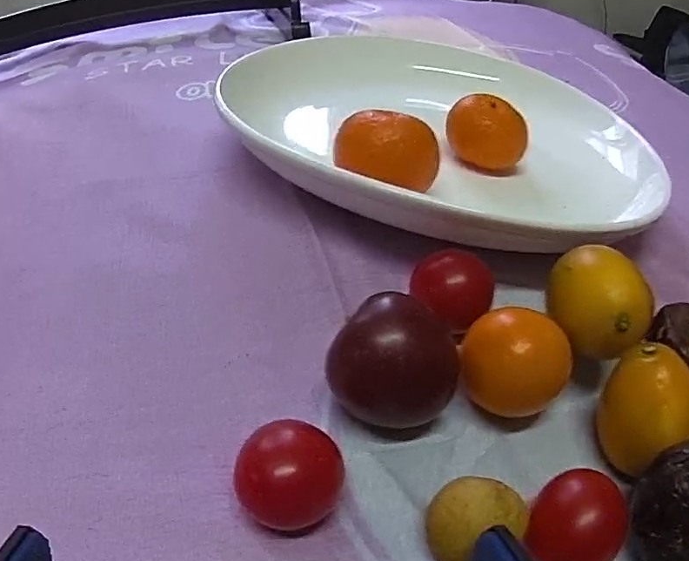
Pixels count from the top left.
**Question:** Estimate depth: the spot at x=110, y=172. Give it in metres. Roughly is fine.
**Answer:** 0.26 m

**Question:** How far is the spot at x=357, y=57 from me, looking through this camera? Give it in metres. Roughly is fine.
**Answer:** 0.36 m

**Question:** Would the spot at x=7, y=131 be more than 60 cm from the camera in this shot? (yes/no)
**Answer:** no

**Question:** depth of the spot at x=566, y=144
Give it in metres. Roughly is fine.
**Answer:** 0.33 m

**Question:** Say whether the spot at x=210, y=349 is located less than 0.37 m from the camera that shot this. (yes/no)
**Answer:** yes

